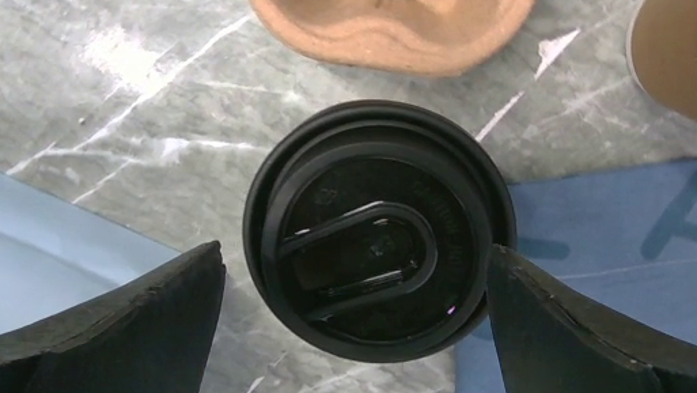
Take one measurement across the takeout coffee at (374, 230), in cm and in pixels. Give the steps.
Physical span ≈ 8.2 cm
Opposite edges: (326, 351), (423, 111)
Span in pixels = sqrt((423 - 326)^2 + (351 - 111)^2) = 259 px
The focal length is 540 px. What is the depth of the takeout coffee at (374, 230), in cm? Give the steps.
Depth = focal length * physical span / span in pixels = 540 * 8.2 / 259 = 17.1 cm
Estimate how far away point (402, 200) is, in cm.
15.9
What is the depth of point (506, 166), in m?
0.258
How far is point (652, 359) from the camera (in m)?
0.074
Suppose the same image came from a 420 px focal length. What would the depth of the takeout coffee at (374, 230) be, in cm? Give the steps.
Depth = focal length * physical span / span in pixels = 420 * 8.2 / 259 = 13.3 cm
